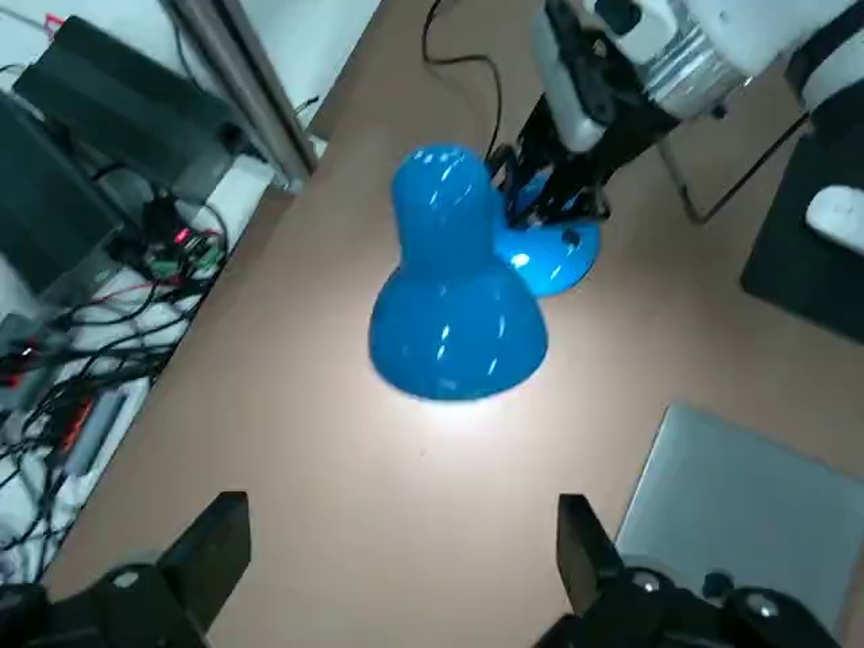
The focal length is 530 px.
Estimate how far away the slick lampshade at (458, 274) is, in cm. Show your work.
Actual size ≈ 13.5 cm
Edge pixels: (458, 146), (458, 400)
Size in pixels = 400 - 146 = 254 px
Distance from the camera = focal length · actual size / size in pixels = 530 · 13.5 / 254 = 28.2 cm
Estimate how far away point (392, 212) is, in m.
0.602
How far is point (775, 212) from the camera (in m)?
0.581
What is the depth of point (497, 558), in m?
0.523
